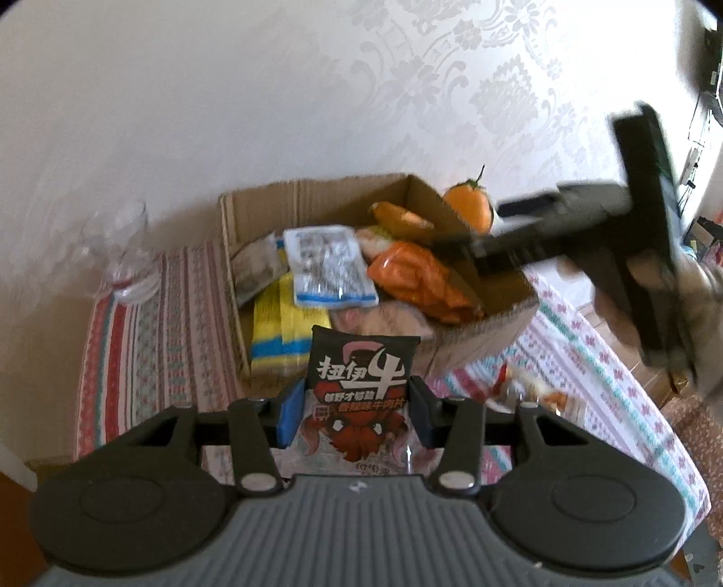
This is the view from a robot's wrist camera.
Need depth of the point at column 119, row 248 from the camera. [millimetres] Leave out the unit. 288
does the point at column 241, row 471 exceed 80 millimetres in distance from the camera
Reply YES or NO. NO.
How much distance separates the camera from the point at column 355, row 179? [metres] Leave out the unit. 0.396
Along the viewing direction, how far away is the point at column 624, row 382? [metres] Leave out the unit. 0.289
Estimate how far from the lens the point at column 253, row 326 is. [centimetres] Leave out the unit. 27.6
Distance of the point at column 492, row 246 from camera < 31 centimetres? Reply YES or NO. YES.
